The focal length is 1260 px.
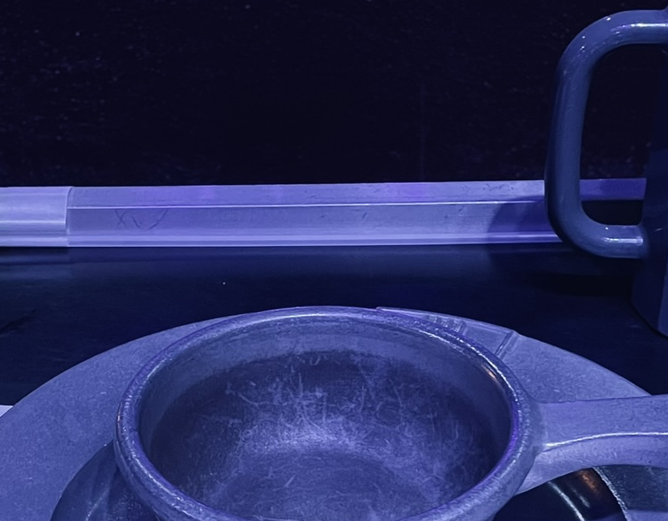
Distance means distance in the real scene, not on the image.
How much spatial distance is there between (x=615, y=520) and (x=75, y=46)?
0.54 meters

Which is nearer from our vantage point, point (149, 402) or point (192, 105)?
point (149, 402)

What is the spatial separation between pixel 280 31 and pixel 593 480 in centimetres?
45

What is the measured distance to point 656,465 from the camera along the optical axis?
50 centimetres

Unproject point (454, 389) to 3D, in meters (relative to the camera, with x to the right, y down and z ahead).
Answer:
(0.05, 0.05, 0.52)

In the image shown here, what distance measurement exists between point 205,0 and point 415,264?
25 centimetres

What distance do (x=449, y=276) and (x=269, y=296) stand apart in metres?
0.11

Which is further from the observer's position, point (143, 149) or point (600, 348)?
point (143, 149)

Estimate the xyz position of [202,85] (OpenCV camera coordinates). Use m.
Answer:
(-0.09, -0.12, 0.91)

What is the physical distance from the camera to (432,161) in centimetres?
96

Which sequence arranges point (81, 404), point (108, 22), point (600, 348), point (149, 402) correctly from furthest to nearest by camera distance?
1. point (108, 22)
2. point (600, 348)
3. point (81, 404)
4. point (149, 402)

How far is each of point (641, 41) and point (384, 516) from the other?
288 millimetres

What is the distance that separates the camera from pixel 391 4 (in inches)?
34.9

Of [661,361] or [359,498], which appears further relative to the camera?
[661,361]

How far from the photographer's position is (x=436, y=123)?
940 mm

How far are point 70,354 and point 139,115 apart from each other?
0.91 feet

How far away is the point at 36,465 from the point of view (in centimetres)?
55

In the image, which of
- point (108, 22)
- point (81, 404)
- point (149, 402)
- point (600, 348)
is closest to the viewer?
point (149, 402)

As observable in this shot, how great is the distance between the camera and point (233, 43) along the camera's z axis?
2.94ft

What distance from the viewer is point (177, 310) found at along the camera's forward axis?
74cm

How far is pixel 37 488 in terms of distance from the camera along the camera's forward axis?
1.74 ft

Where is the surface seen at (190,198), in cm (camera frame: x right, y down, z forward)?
(-9, -4, 82)

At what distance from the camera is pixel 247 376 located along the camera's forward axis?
1.75 feet
